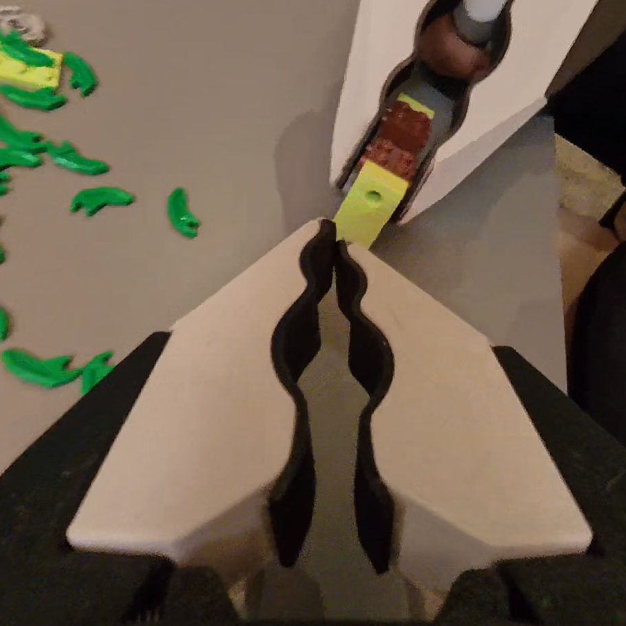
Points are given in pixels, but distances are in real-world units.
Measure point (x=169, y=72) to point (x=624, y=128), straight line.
That's roughly 269 mm.
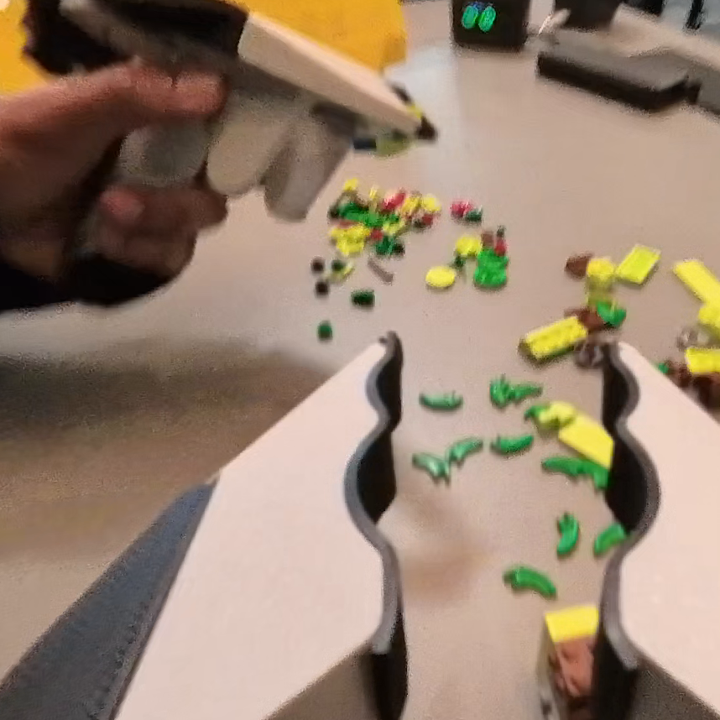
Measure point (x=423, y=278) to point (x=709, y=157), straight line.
That's roughly 279 mm.
